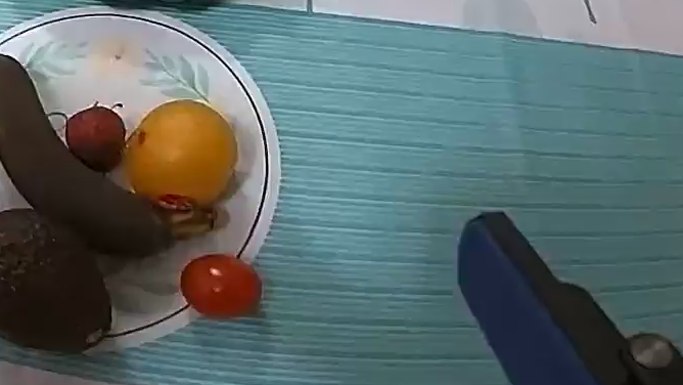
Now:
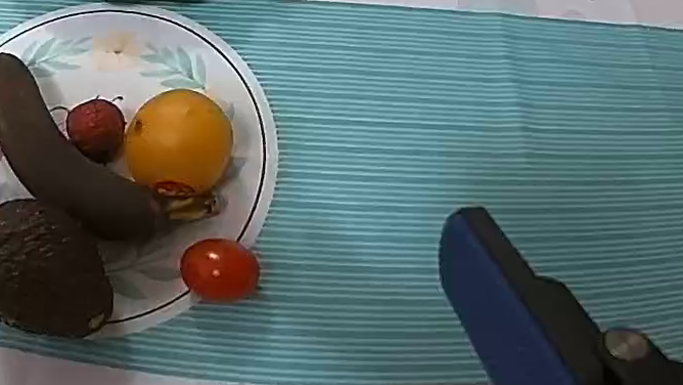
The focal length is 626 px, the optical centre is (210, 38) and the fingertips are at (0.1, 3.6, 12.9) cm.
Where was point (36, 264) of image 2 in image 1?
[34, 278]
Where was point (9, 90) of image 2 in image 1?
[6, 93]
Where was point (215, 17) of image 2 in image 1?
[218, 26]
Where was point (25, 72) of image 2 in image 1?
[22, 74]
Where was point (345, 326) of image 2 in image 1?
[344, 345]
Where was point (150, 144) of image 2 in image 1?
[152, 156]
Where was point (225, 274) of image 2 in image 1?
[226, 290]
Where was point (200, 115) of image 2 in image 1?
[204, 127]
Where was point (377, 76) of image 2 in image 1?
[381, 92]
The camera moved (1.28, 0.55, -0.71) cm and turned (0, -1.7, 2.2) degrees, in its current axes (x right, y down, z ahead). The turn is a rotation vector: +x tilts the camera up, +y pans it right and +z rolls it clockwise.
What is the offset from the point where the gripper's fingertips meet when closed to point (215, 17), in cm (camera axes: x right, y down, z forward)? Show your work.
Match in image 1: (218, 26)
Lens distortion: small
Corrected for the turn = (218, 26) rotated by (0, 1.7, -2.2) degrees = (236, 25)
Disparity in x = 236 - 215 = 21 px
Pixels from centre = 236 - 210 = 26 px
Depth = (focal length × move right - pixels from centre × move ahead) / disparity = (626 × 1.28 - 26 × (-0.71)) / 21 = (801.28 - (-18.46)) / 21 = 819.74 / 21 = 39.0 cm
Right of the camera = (x - centre x) × depth / focal length = (215 - 210) × 39.0 / 626 = 0.3 cm
Down from the camera = (y - centre y) × depth / focal length = (17 - 38) × 39.0 / 626 = -1.3 cm
From the fingertips = (right, down, depth) - fingertips = (0.3, -1.3, 39.0) - (0.1, 3.6, 12.9) = (0.2, -4.9, 26.1) cm
If I closed now, would that point be between the fingertips? no
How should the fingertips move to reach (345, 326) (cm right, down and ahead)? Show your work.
Match in image 1: (344, 345)
Lens distortion: too large to triangulate
Depth ≈ 27.2 cm
Right of the camera ≈ 6.4 cm
Down from the camera ≈ 13.8 cm
From the fingertips = (right, down, depth) - fingertips = (6.4, 13.8, 27.2) - (0.1, 3.6, 12.9) = (6.3, 10.2, 14.3) cm
If I closed now, would that point be between the fingertips? no
